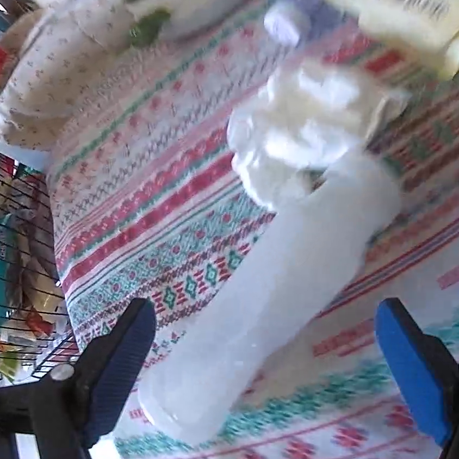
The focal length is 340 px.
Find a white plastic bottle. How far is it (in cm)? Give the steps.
Location: (309, 253)
Edges: (237, 268), (305, 324)
Size in pixels = sqrt((305 - 237)^2 + (324 - 268)^2) = 88 px
Actual size: about 3.9 cm
Depth = focal length * actual size / size in pixels = 340 * 3.9 / 88 = 15.1 cm
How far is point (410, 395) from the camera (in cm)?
7.8
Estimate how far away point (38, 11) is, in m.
0.40
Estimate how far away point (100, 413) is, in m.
0.07
